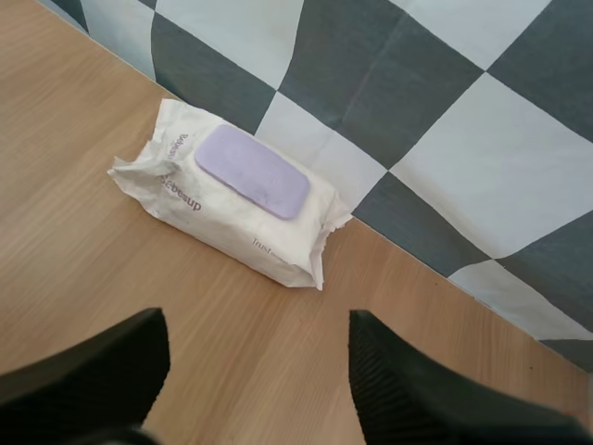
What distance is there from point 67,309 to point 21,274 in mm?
49

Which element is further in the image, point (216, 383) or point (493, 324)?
point (493, 324)

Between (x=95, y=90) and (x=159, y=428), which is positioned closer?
(x=159, y=428)

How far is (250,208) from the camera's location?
1.092 ft

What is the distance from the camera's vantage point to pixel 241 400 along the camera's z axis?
12.77 inches

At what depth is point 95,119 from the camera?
39.7 cm

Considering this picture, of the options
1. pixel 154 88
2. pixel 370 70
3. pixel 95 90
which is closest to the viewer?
pixel 370 70

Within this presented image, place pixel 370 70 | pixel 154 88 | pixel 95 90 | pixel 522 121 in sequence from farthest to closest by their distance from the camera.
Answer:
pixel 154 88 > pixel 95 90 > pixel 370 70 > pixel 522 121

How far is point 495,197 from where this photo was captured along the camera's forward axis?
349 millimetres

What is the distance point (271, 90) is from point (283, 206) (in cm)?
15.2

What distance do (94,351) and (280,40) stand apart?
0.354m

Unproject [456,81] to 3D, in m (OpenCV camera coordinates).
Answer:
(0.129, -0.119, 0.291)

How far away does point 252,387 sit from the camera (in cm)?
33.2

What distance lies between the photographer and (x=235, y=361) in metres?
0.338

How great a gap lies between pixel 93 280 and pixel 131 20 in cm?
30.8

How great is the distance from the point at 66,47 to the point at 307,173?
0.329 m

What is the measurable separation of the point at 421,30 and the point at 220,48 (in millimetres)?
221

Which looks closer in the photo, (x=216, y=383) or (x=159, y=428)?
(x=159, y=428)

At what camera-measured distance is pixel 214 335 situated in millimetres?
342

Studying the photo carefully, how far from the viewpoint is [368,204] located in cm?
45.6

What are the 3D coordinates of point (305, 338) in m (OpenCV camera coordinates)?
(0.007, 0.117, 0.372)

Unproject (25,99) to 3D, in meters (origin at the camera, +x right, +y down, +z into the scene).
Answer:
(-0.290, -0.135, 0.378)

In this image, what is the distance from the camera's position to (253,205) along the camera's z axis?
334mm
